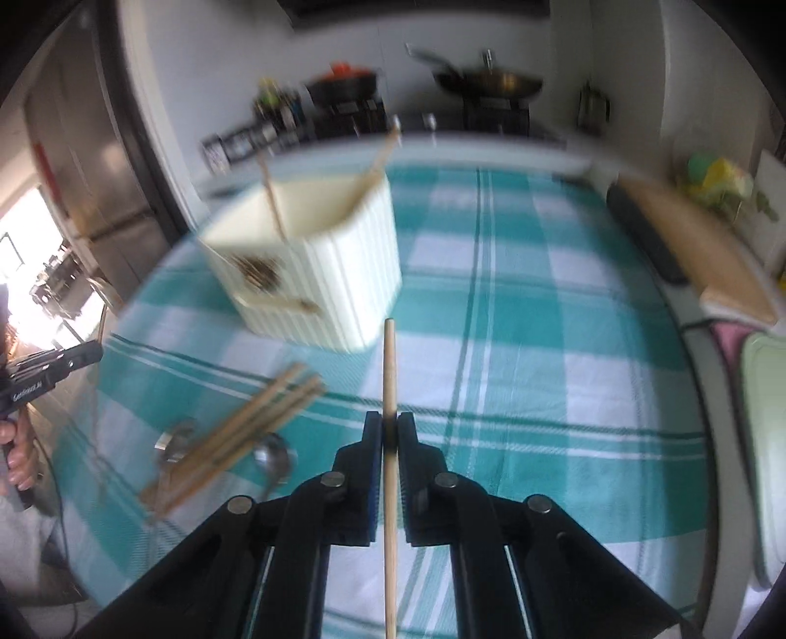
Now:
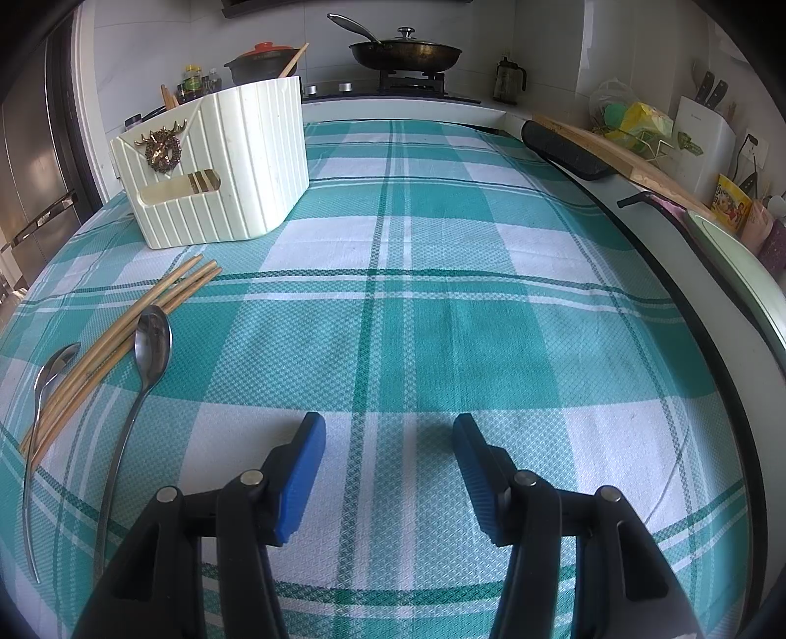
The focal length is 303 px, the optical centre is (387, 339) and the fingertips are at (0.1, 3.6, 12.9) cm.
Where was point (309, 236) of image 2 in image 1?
[402, 362]
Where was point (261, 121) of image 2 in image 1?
[357, 261]
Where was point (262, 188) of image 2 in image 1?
[360, 316]
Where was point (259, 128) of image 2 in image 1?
[357, 271]
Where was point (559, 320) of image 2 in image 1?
[585, 472]
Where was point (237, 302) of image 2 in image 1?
[342, 426]
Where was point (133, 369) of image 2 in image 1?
[258, 469]
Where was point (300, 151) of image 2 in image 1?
[393, 258]
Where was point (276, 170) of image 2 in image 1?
[371, 296]
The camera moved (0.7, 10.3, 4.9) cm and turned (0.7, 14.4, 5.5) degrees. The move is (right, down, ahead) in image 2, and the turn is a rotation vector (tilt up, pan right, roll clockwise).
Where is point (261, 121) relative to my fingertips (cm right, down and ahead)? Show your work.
In image 1: (357, 261)
Lens distortion: too large to triangulate
Depth ≈ 15.7 cm
Right of the camera ≈ -8.8 cm
Down from the camera ≈ -15.3 cm
Offset = (right, down, depth) - fingertips = (-8.8, -15.3, 15.7) - (0.1, 3.6, 12.9) = (-8.9, -18.9, 2.8) cm
Between the fingers? no
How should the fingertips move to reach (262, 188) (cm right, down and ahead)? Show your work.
In image 1: (360, 316)
Lens distortion: too large to triangulate
Depth ≈ 19.2 cm
Right of the camera ≈ -9.4 cm
Down from the camera ≈ -11.4 cm
Offset = (right, down, depth) - fingertips = (-9.4, -11.4, 19.2) - (0.1, 3.6, 12.9) = (-9.5, -15.0, 6.3) cm
Between the fingers? no
